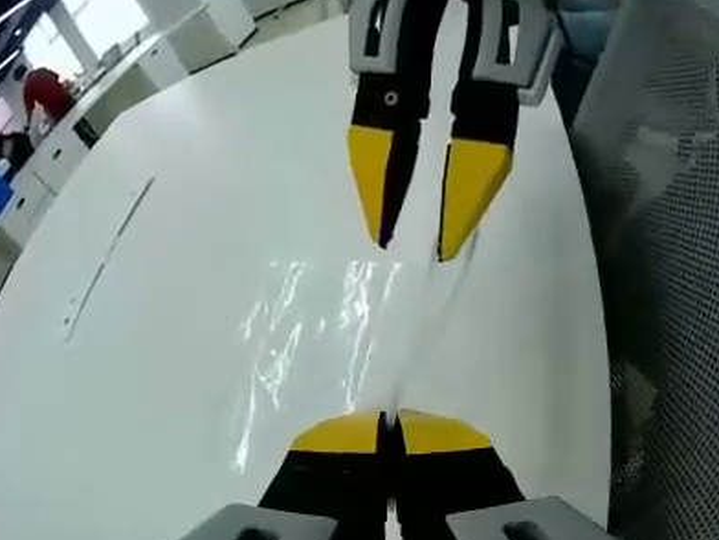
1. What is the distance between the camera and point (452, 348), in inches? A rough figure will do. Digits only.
9
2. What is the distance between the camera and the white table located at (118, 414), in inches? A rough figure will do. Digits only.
12
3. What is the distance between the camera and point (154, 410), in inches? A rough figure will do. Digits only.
12
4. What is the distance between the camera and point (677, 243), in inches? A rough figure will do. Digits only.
6
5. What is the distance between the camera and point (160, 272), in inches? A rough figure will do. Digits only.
16
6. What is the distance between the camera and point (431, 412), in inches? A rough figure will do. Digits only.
8
